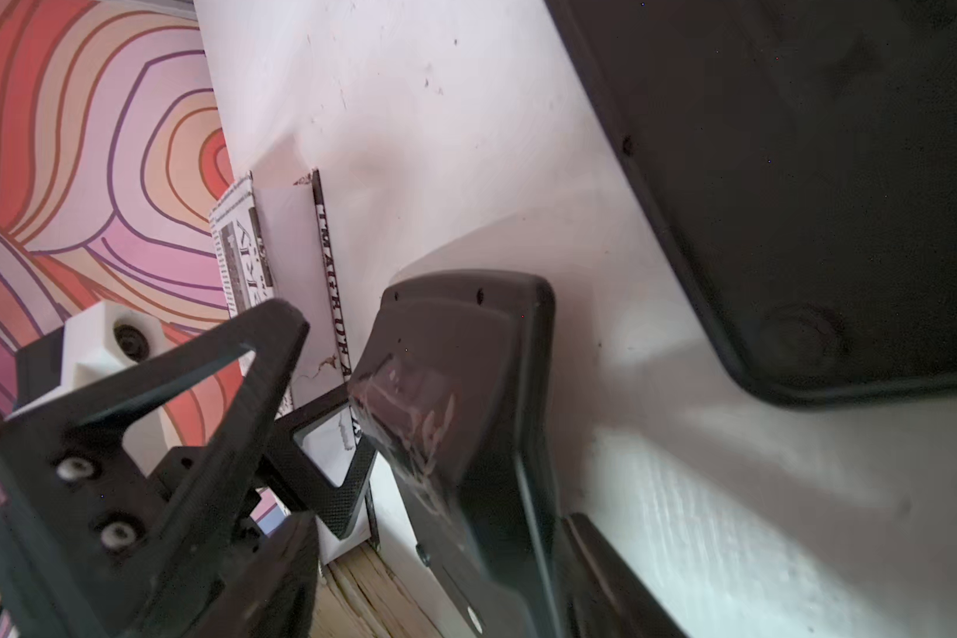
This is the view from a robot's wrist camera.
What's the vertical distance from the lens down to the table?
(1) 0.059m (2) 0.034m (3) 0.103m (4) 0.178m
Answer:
3
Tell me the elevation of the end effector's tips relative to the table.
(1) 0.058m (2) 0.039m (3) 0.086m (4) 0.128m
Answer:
1
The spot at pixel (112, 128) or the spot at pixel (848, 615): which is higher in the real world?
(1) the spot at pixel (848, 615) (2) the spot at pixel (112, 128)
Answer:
2
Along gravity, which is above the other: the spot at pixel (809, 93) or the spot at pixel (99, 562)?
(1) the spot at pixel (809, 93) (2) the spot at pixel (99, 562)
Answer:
2
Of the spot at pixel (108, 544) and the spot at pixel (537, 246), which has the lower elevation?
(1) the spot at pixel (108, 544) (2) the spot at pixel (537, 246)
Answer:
2
